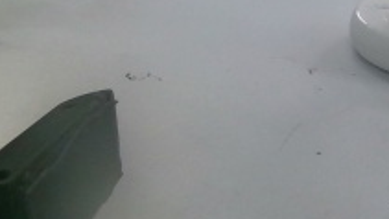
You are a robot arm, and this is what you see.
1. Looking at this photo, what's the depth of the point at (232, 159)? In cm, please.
20.8 cm.
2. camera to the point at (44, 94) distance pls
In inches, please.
11.5 in.
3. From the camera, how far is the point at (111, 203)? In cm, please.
19.7 cm.
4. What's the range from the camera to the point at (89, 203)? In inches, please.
3.4 in.
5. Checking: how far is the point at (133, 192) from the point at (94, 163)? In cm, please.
11.5 cm.
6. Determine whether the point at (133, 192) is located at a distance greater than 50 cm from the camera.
No.
